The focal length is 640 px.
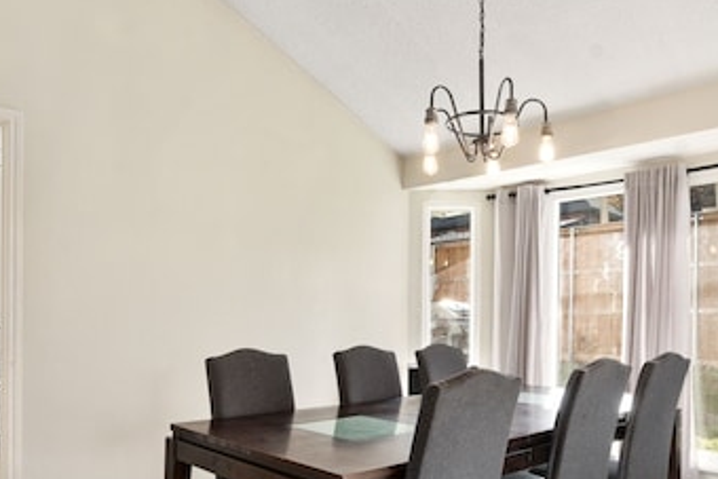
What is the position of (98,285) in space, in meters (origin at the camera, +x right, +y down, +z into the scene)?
(-1.38, 0.26, 3.52)

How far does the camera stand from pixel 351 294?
4.81 m

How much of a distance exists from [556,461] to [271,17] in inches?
124

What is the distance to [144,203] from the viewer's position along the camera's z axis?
3.74m

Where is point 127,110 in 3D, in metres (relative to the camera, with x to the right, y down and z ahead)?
(-1.26, -0.69, 3.72)

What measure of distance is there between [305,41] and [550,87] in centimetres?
158

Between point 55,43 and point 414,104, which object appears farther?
point 414,104

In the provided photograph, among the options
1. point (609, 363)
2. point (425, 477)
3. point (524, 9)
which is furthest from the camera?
point (524, 9)

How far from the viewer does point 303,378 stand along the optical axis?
442cm

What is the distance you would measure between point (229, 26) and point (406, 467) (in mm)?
3207

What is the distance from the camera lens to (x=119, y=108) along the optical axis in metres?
3.70

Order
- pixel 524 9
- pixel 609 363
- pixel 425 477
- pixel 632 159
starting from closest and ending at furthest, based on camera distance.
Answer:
pixel 425 477
pixel 609 363
pixel 524 9
pixel 632 159

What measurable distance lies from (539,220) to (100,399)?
315 centimetres

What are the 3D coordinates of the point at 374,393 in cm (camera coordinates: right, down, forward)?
(9, 84, 342)

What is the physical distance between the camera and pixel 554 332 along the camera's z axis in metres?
4.71

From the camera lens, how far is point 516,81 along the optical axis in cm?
394

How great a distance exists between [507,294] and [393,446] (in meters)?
2.90

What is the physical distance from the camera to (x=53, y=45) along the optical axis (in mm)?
3492

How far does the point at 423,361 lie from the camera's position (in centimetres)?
364

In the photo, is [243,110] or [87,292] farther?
[243,110]

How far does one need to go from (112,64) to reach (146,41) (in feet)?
0.85

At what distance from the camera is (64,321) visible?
338 cm

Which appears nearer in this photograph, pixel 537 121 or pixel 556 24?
pixel 556 24
